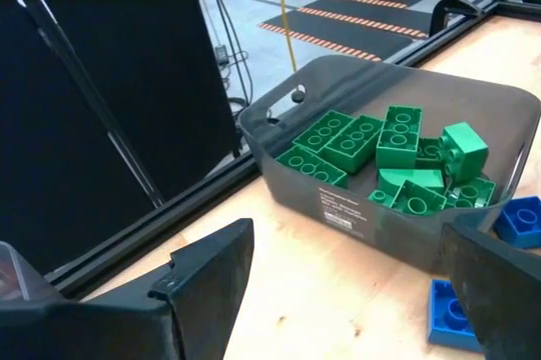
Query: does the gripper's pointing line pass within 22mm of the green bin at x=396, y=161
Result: no
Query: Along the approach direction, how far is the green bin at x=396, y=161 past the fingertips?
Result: 155mm
